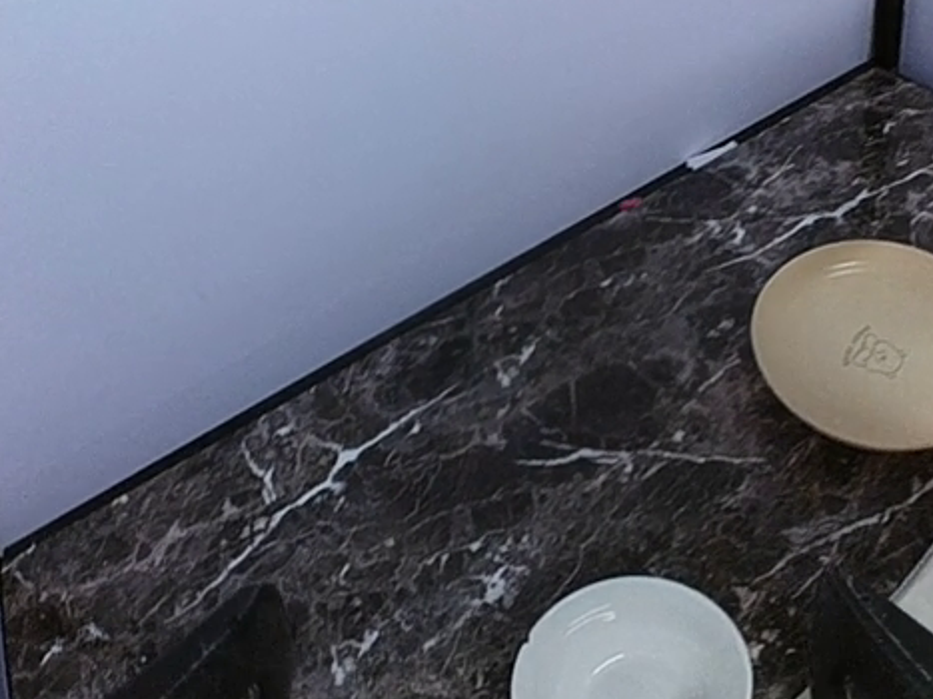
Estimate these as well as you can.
Input: Where along the depth axis is the white bowl at <634, 658>, counting from the camera? No need to be exact.
Output: About 331 mm
Input: Shift needed to aim at the white bowl at <634, 658>, excluding any forward motion? No need to be exact.
Output: Right by 51 mm and down by 246 mm
